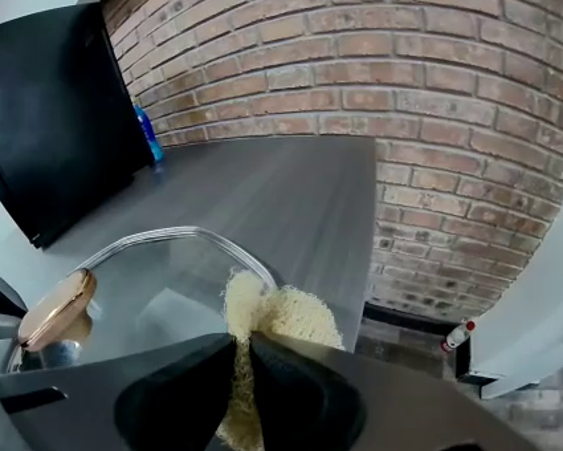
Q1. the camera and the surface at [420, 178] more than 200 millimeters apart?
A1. Yep

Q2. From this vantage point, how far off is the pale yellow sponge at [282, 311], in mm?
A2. 111

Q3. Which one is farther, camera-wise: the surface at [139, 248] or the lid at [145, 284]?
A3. surface at [139, 248]

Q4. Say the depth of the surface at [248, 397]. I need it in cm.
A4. 9.3

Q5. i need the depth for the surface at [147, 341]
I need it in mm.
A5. 125

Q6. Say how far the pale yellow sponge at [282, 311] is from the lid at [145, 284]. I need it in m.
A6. 0.155

